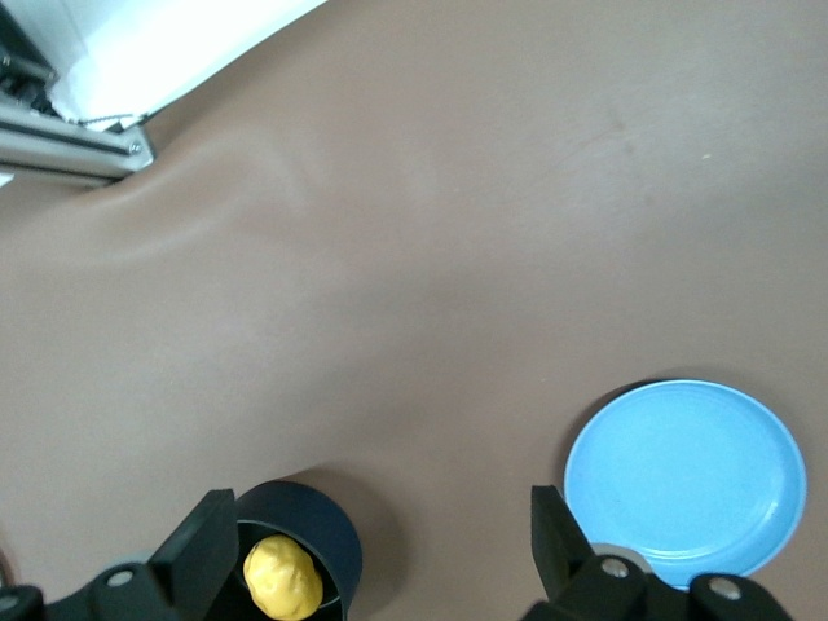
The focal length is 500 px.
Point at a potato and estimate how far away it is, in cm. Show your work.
Position in the image: (282, 577)
Edges: (251, 595), (314, 564)
Size in the image = sqrt((314 - 251)^2 + (595 - 564)^2) = 70 px
Actual size: about 6.6 cm
Distance = focal length * actual size / size in the image = 500 * 6.6 / 70 = 47.1 cm
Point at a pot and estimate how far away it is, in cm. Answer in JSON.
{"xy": [317, 536], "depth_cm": 45.7}
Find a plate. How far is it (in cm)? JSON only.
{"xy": [685, 480], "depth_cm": 45.0}
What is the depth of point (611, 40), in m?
0.414
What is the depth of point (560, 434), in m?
0.470
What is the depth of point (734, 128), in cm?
40.9
